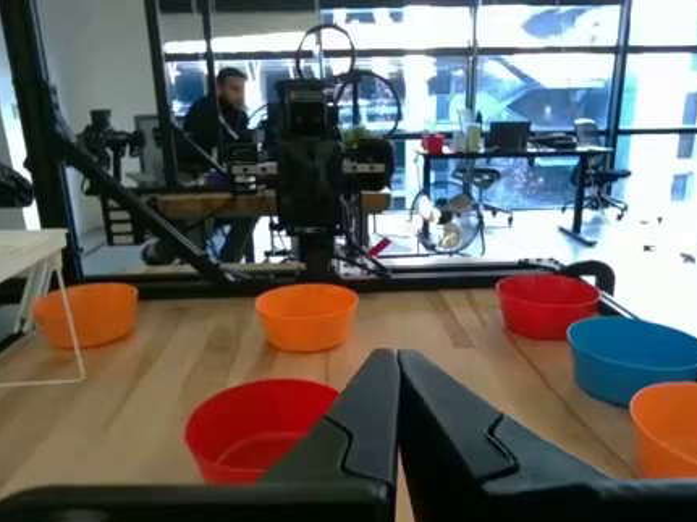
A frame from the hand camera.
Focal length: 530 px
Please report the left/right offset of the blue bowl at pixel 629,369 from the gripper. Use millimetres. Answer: 218 millimetres right, more or less.
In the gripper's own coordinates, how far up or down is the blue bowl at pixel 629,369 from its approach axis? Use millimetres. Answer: The gripper should go 163 millimetres down.
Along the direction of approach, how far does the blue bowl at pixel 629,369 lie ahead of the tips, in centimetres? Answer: Still 29.5 centimetres.
